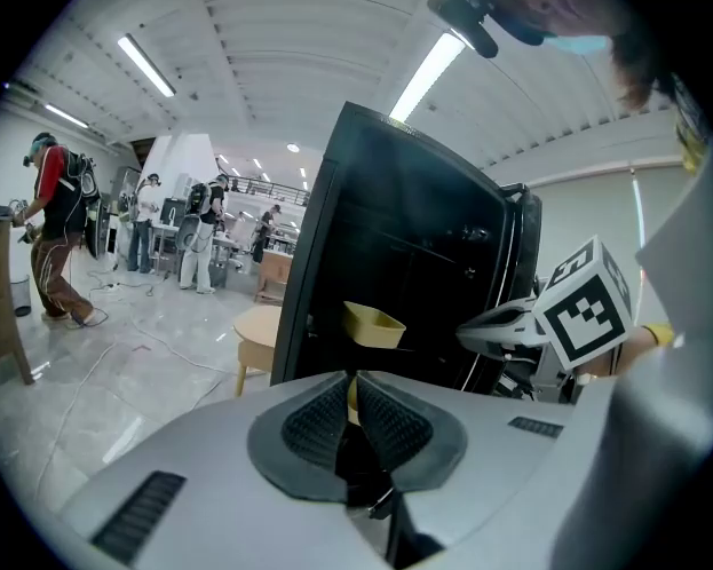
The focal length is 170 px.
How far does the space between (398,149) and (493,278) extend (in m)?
0.27

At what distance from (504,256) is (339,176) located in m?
0.31

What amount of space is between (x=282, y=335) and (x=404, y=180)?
30.6 centimetres

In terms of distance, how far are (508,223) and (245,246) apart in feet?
10.42

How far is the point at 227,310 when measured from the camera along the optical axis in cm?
163.6

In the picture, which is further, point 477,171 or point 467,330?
point 477,171

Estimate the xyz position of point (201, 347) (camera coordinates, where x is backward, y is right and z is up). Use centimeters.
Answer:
(-94.6, -110.3, -44.3)

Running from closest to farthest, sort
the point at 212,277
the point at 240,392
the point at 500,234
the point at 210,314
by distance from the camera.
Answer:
the point at 500,234
the point at 240,392
the point at 210,314
the point at 212,277

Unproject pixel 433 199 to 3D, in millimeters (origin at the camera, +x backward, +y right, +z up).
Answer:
(-278, 138, 154)

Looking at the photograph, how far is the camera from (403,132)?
7.49 inches

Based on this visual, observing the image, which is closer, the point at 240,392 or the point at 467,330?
the point at 467,330

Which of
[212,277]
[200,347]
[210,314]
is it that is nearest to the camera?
[200,347]

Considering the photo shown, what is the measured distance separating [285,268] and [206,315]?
112.2 centimetres

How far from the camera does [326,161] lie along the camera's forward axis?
198mm

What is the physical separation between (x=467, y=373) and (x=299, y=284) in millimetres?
345

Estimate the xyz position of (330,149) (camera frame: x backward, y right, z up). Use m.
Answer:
(-0.195, -0.035, 0.182)

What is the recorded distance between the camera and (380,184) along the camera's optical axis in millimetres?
267

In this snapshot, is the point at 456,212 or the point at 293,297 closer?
the point at 293,297

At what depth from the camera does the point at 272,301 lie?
2.29 m

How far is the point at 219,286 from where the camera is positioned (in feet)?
7.21

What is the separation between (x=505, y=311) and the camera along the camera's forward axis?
177mm

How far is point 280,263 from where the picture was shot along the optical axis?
2197mm

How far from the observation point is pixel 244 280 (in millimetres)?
2561
